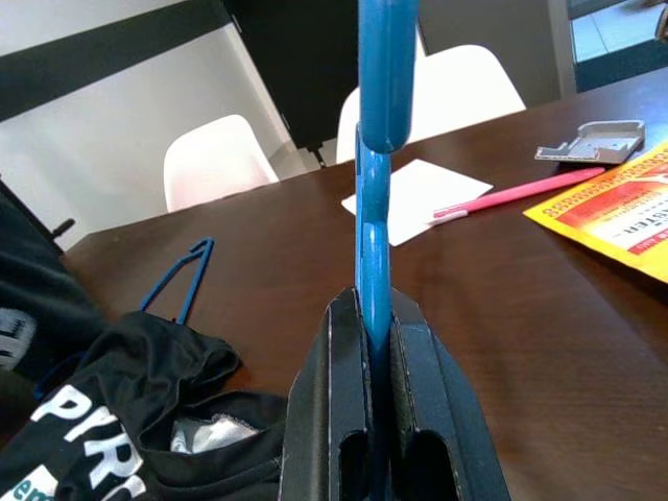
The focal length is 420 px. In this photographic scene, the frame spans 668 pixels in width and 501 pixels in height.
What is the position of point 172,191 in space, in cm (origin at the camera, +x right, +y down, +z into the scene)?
(-34.9, -11.1, 92.6)

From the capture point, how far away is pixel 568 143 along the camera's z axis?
0.39 meters

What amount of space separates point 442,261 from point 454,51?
0.47 meters

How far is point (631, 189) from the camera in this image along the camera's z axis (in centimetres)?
28.2

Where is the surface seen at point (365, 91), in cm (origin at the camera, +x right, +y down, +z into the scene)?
(0.6, -2.8, 7.9)

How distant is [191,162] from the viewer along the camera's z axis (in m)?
0.90

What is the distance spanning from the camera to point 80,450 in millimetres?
275

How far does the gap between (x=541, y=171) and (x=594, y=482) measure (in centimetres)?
26.5

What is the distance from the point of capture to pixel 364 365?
0.246 feet

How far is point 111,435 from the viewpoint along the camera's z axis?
0.29 m

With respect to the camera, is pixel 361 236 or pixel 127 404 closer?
pixel 361 236

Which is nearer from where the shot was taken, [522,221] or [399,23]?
[399,23]

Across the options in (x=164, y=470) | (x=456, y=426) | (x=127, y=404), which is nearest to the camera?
(x=456, y=426)

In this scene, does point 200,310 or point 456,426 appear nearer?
point 456,426

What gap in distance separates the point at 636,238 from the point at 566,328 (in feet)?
0.21

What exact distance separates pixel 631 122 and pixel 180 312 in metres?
0.45

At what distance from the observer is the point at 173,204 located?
927mm

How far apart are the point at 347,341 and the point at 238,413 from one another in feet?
0.72

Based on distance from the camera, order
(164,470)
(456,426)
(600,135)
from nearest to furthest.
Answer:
(456,426)
(164,470)
(600,135)

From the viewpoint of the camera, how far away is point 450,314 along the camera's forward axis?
275mm

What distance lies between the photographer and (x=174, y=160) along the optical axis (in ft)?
3.02

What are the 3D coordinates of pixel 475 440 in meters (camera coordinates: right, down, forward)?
(0.022, 0.030, 0.064)

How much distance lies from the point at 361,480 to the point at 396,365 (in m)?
0.02
